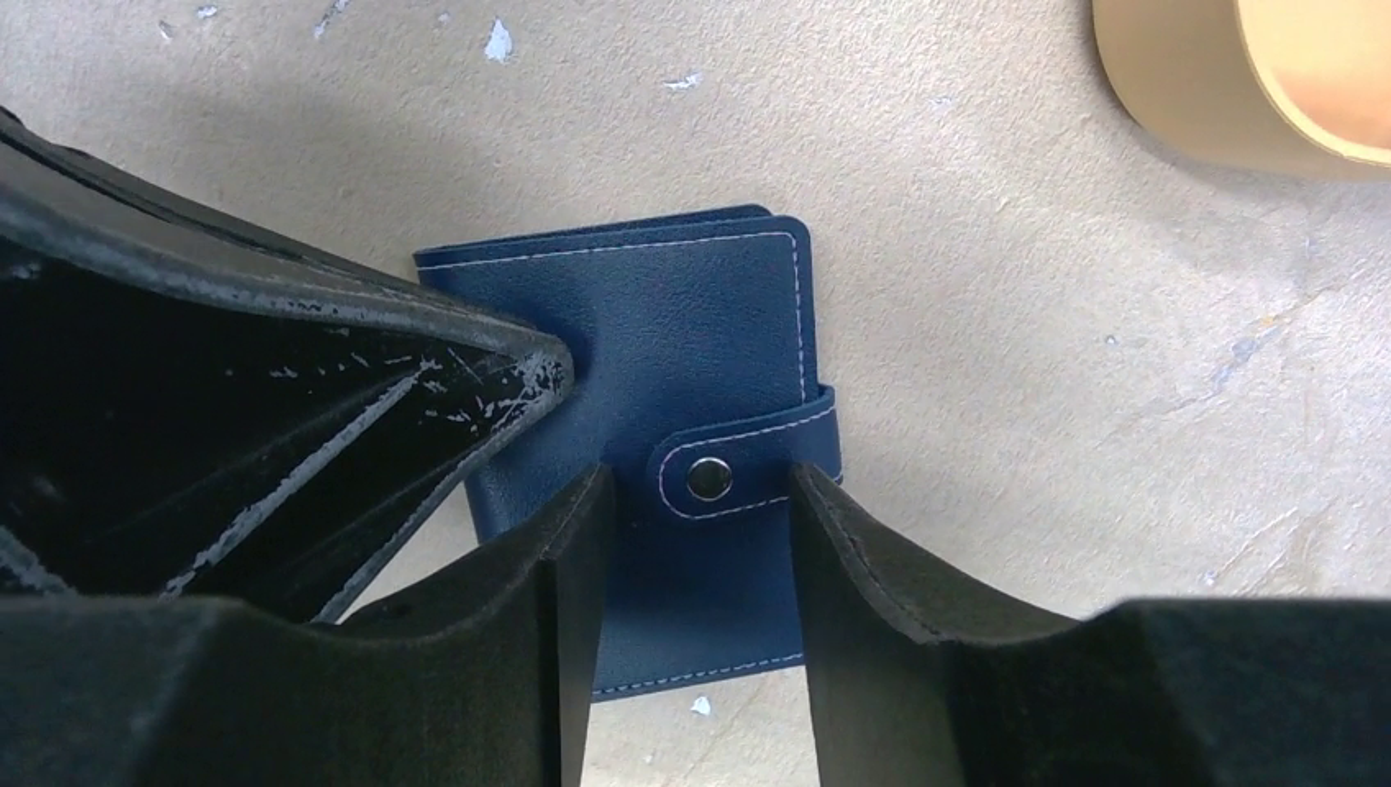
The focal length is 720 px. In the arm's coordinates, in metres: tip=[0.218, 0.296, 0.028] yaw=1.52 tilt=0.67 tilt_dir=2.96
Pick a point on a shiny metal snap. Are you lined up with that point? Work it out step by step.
Shiny metal snap: at (712, 476)
Going straight down, the gripper lands at: (701, 478)
Error right in the picture ≈ 0.002 m
Error up in the picture ≈ 0.000 m
Picture right, in the arm's axes = (cos(yaw), sin(yaw)) = (cos(1.52), sin(1.52)) = (0.051, 0.999)
Picture up, in the arm's axes = (-sin(yaw), cos(yaw)) = (-0.999, 0.051)
Move = error right × picture right + error up × picture up = 0.002 × (0.051, 0.999) + 0.000 × (-0.999, 0.051) = (0.000, 0.002) m
Target = tip + move = (0.218, 0.296) + (0.000, 0.002) = (0.218, 0.298) m
Distance to move = √(0.000² + 0.002²) = 0.002 m
Lined up (within 0.02 m)? 0.002 < 0.02, so yes
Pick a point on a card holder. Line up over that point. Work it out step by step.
Card holder: at (673, 294)
Going straight down, the gripper lands at: (701, 478)
Error right in the picture ≈ -0.006 m
Error up in the picture ≈ 0.038 m
Picture right, in the arm's axes = (cos(yaw), sin(yaw)) = (cos(1.52), sin(1.52)) = (0.051, 0.999)
Picture up, in the arm's axes = (-sin(yaw), cos(yaw)) = (-0.999, 0.051)
Move = error right × picture right + error up × picture up = -0.006 × (0.051, 0.999) + 0.038 × (-0.999, 0.051) = (-0.038, -0.004) m
Target = tip + move = (0.218, 0.296) + (-0.038, -0.004) = (0.180, 0.292) m
Distance to move = √((-0.038)² + (-0.004)²) = 0.038 m
Already lined up (within 0.02 m)? 0.038 ≥ 0.02, so no
